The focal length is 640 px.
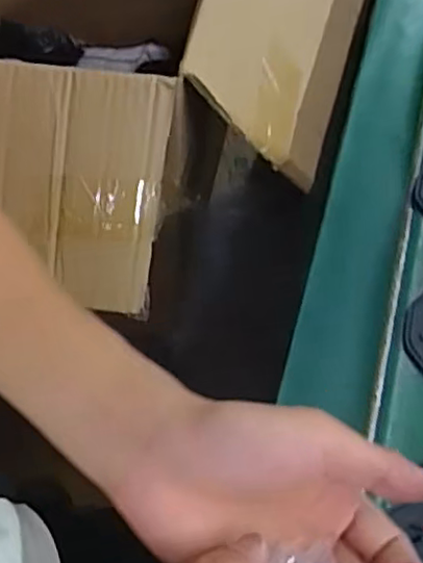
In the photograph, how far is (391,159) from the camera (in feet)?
1.669

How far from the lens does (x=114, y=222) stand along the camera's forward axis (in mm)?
488

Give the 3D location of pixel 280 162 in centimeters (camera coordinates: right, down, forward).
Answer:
(5.3, -9.4, 54.3)

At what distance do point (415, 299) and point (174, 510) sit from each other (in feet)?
0.802

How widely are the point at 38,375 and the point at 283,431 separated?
119 mm

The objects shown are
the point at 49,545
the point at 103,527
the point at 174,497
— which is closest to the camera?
the point at 174,497

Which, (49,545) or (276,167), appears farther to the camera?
(276,167)

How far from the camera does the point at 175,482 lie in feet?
0.871

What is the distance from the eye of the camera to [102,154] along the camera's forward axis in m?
0.474

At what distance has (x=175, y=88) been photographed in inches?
18.64

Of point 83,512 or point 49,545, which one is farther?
point 83,512

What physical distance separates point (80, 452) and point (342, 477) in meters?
0.115

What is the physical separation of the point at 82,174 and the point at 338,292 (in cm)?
20.2

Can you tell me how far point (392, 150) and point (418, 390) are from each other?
0.640 ft

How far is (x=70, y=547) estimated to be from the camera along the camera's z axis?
514 mm

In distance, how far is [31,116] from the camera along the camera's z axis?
473mm

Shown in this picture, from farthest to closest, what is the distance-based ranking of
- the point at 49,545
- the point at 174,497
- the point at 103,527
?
the point at 103,527 → the point at 49,545 → the point at 174,497

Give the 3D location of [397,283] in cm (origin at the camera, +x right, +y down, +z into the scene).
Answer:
(12.1, 0.3, 45.3)

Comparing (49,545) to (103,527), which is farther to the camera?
(103,527)

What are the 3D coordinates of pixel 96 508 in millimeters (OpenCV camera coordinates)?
(-99, 196, 533)

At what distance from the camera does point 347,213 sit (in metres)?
0.474

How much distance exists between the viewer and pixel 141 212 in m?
0.488
